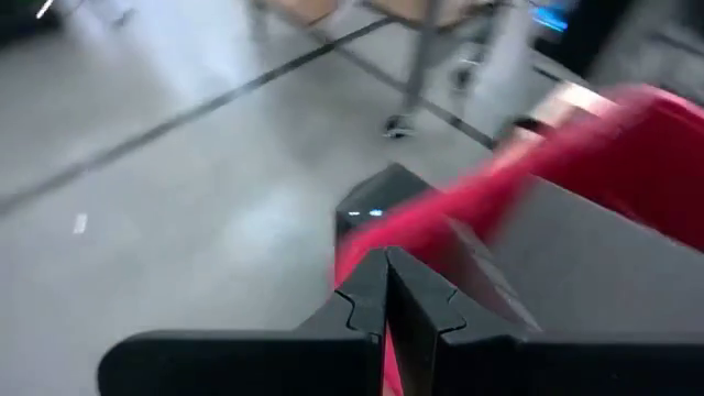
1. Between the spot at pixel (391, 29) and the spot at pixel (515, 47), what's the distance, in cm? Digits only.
75.8
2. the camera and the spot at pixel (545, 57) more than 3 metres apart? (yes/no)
no
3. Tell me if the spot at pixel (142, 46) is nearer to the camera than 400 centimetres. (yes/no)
yes
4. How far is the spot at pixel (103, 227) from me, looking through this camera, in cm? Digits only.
135.2
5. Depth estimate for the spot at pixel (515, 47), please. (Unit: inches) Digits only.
83.7
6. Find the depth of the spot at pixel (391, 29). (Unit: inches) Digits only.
85.8
